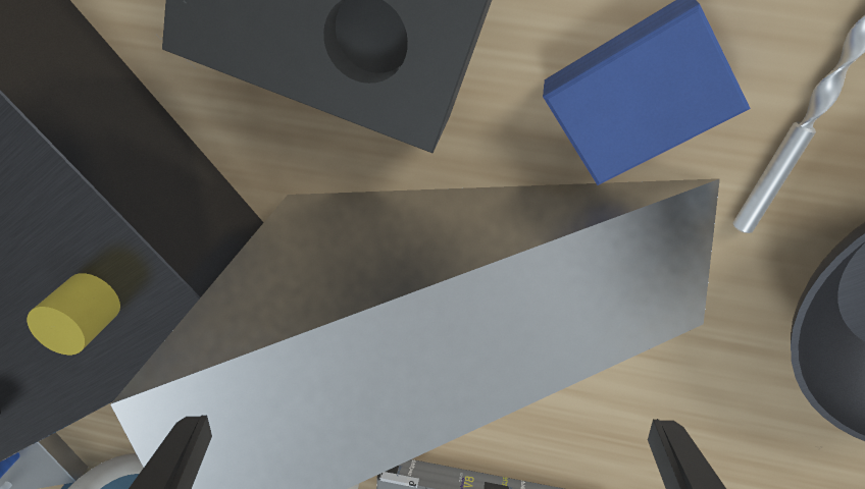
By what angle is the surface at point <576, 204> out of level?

90 deg

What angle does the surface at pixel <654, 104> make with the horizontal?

0 deg

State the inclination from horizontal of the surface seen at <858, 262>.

0 deg

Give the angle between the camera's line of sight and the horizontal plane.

57 deg

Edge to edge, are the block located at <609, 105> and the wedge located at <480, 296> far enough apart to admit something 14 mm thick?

no

